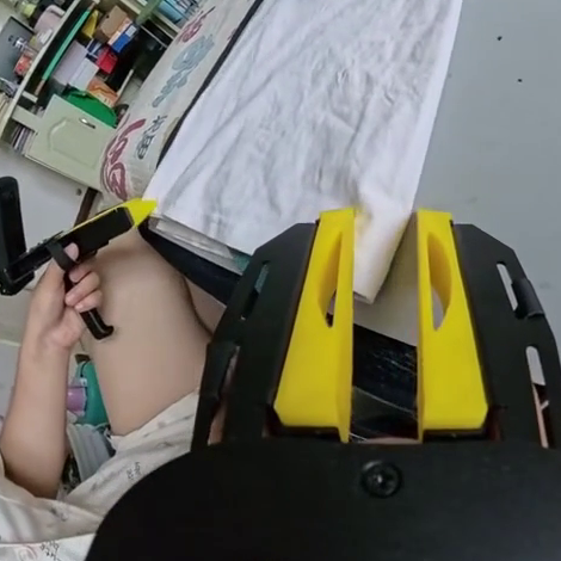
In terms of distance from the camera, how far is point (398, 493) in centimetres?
4.6

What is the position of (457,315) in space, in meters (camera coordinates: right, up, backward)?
(0.042, -0.010, -0.074)

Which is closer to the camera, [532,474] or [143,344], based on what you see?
[532,474]

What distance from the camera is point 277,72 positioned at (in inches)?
12.38

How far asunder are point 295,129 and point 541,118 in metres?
0.194

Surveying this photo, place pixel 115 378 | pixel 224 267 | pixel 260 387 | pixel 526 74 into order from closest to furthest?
pixel 260 387 < pixel 526 74 < pixel 224 267 < pixel 115 378

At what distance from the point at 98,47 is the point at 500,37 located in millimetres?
3032

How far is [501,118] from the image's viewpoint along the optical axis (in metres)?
0.159

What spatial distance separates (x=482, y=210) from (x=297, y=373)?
15.2 centimetres

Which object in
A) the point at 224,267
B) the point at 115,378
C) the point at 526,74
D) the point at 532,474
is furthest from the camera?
the point at 115,378

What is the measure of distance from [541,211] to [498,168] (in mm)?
38

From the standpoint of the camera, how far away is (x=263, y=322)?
8.6 centimetres

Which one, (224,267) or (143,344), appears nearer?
(224,267)

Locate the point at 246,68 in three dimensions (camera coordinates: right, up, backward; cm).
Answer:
(-5.5, 25.0, -36.4)

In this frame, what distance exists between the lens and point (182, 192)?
15.11 inches

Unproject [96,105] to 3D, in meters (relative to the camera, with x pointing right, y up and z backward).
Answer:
(-1.491, 1.211, -2.230)

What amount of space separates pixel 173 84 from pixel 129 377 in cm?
57.3

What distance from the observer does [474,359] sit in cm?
6.5

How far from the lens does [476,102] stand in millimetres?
172

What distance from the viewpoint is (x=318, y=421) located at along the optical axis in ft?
0.216

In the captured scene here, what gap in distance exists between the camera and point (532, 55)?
5.70 inches

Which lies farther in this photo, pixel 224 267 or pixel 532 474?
pixel 224 267

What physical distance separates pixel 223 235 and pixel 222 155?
96mm
